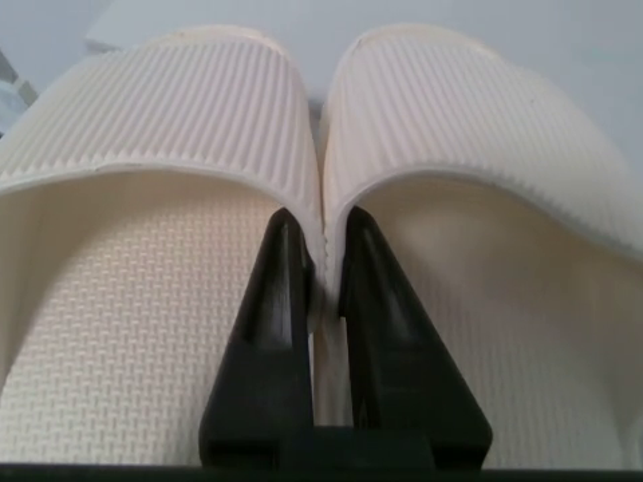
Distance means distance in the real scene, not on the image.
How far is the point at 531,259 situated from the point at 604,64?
0.243 m

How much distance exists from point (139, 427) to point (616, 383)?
0.449 ft

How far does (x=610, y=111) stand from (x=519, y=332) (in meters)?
0.233

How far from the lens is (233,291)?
13.8 cm

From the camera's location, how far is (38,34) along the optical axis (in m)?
0.765

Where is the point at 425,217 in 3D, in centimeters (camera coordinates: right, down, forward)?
(3.4, -0.8, 15.0)

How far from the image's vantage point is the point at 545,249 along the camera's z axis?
0.150m

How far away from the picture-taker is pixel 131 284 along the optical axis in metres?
0.137

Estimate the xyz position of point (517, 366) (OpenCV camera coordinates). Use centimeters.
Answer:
(5.6, 3.6, 12.9)

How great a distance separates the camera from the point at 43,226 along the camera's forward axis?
135mm

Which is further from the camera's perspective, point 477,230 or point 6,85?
point 6,85

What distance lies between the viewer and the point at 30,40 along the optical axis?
78.5cm

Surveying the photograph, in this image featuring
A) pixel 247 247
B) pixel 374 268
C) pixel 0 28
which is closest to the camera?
pixel 374 268

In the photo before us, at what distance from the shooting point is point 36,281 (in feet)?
0.436

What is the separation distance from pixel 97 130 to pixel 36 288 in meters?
0.057

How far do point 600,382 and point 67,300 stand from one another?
0.163 m

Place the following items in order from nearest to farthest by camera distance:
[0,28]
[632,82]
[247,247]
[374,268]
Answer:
[374,268] → [247,247] → [632,82] → [0,28]

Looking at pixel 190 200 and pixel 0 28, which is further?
pixel 0 28

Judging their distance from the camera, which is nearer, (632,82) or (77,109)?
(77,109)

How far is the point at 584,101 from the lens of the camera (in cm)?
29.9

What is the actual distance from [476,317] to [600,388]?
0.040m

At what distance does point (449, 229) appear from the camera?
150 mm

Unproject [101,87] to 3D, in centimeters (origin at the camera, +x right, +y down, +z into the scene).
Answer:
(-7.0, -4.9, 13.5)
